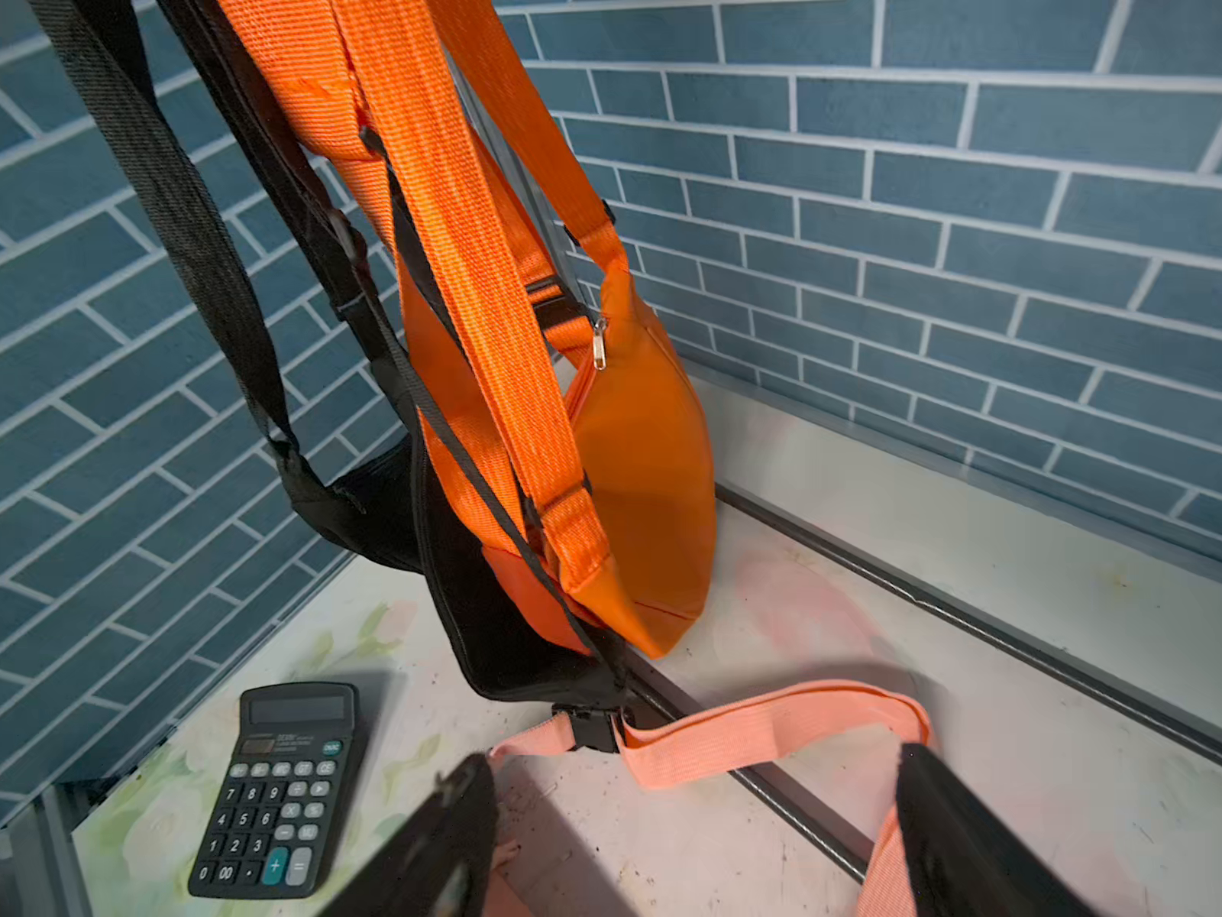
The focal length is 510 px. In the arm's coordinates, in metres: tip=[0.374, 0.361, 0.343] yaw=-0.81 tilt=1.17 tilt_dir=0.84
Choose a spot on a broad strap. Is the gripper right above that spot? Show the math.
Broad strap: pixel (743, 733)
Going straight down, the gripper lands at: (775, 895)
Offset right in the picture ≈ -0.011 m
Offset up in the picture ≈ 0.084 m
Picture right, in the arm's axes = (cos(yaw), sin(yaw)) = (cos(-0.81), sin(-0.81)) = (0.689, -0.724)
Picture up, in the arm's axes = (-sin(yaw), cos(yaw)) = (0.724, 0.689)
Move = offset right × picture right + offset up × picture up = -0.011 × (0.689, -0.724) + 0.084 × (0.724, 0.689) = (0.053, 0.066) m
Target = tip + move = (0.374, 0.361) + (0.053, 0.066) = (0.427, 0.427) m
Length of the move = √(0.053² + 0.066²) = 0.085 m
Lined up (within 0.02 m)? 0.085 ≥ 0.02, so no
